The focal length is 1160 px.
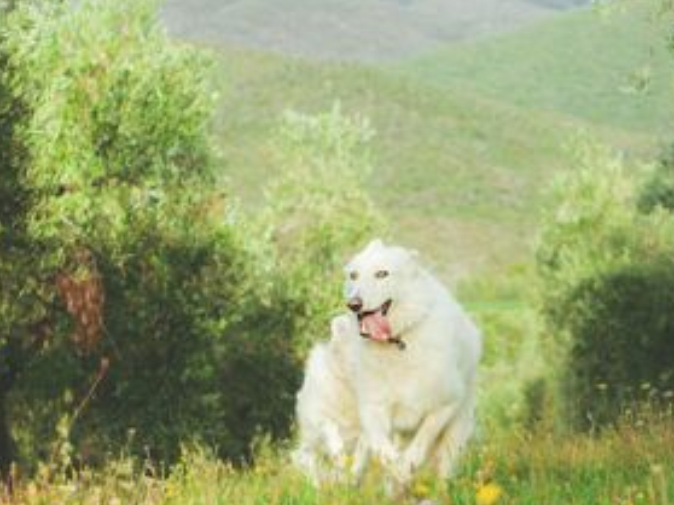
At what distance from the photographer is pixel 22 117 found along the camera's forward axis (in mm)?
12018

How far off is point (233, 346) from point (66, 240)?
5.97 metres

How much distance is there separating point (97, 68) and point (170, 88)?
1.25 metres

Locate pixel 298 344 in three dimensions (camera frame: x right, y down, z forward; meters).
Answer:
(-0.73, 1.82, 22.87)

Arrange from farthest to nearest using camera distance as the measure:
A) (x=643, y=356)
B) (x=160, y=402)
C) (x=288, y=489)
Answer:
(x=643, y=356) → (x=160, y=402) → (x=288, y=489)

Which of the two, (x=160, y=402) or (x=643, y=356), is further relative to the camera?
(x=643, y=356)

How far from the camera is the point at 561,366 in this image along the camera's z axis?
3619 cm

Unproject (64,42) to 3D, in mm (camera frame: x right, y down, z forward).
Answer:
(-4057, -3117, 18191)

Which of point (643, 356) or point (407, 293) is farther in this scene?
point (643, 356)

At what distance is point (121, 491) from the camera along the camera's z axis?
896 cm

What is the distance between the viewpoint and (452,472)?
861 centimetres

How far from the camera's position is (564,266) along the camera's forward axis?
1540 inches

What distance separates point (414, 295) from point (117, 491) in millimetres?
2689

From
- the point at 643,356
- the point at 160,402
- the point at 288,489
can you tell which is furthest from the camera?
the point at 643,356

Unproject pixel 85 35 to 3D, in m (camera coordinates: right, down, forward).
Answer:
(-3.84, -3.32, 18.71)

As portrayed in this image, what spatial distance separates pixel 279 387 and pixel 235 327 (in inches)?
79.5

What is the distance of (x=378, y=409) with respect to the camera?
29.2 feet

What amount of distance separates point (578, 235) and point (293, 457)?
31898 millimetres

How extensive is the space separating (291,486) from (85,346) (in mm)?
10664

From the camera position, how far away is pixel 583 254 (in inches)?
1538

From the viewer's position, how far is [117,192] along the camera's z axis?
60.6 ft

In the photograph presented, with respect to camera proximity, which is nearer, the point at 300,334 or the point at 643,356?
the point at 300,334

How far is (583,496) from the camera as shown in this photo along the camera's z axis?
7.30 m
